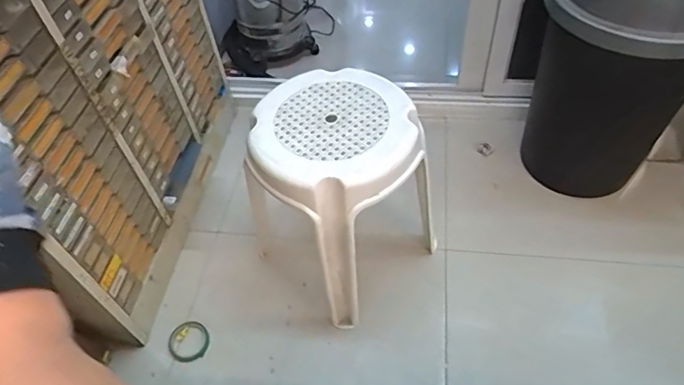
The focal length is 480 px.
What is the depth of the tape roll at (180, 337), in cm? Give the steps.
Opposite edges: (167, 341), (210, 341)
Physical size ≈ 9.7 cm
Size in the image = 210 − 167 = 43 px
Distance = focal length × physical size / size in the image = 480 × 9.7 / 43 = 108.3 cm
